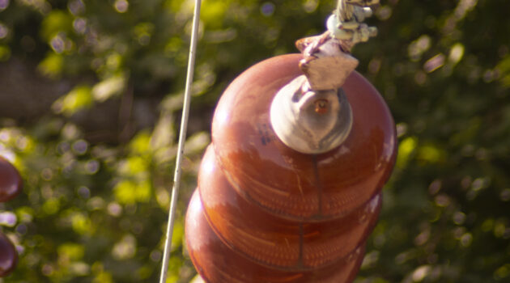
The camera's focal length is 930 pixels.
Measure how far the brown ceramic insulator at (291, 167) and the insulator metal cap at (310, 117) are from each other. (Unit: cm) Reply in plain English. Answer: The vector from the brown ceramic insulator at (291, 167) to the insulator metal cap at (310, 117) has a length of 9.1 cm.
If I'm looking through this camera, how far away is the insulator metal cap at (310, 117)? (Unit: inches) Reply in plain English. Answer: Seen from the camera, the insulator metal cap at (310, 117) lies at a depth of 47.3 in.
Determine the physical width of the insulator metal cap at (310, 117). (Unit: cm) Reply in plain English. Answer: For the insulator metal cap at (310, 117), the width is 10.7 cm.
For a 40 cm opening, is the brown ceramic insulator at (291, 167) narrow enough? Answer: yes
